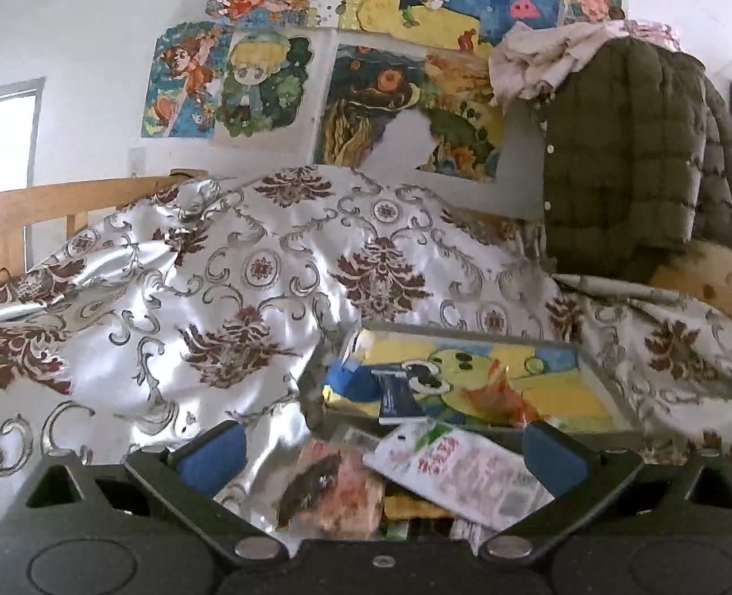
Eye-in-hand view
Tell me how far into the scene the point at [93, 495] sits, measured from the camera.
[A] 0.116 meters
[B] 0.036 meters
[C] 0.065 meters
C
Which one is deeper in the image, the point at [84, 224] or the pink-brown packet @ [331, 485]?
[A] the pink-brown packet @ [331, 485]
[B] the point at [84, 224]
B
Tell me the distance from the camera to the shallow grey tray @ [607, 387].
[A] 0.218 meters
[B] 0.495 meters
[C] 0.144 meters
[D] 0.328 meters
B
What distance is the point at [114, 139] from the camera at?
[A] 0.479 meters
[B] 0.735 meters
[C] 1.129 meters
C
